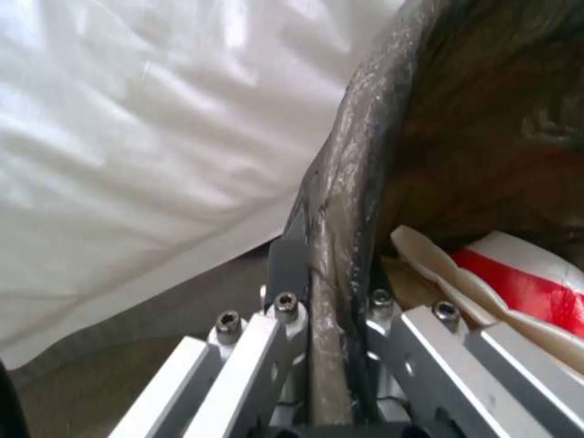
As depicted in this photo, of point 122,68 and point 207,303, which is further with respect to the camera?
point 207,303

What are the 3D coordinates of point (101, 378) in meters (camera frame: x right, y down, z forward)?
(-0.375, 0.234, 0.584)

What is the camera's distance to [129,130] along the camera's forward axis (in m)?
0.272

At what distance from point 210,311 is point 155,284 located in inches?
7.24

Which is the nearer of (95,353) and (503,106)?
(503,106)

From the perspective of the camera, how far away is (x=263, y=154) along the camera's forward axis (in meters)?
0.298

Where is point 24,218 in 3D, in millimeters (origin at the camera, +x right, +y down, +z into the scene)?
(-253, -2, 280)

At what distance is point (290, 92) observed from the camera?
0.924ft

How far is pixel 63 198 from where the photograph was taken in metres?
0.282

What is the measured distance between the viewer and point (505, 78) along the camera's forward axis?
16.1cm

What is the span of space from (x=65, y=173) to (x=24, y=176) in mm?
34

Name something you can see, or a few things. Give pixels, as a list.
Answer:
- red-and-white cup (524, 280)

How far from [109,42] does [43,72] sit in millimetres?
58

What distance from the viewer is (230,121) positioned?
0.282 metres

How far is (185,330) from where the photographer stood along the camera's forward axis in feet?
1.901

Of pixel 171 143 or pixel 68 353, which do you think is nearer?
pixel 171 143

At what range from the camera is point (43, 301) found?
1.058 feet

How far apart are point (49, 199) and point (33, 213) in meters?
0.019
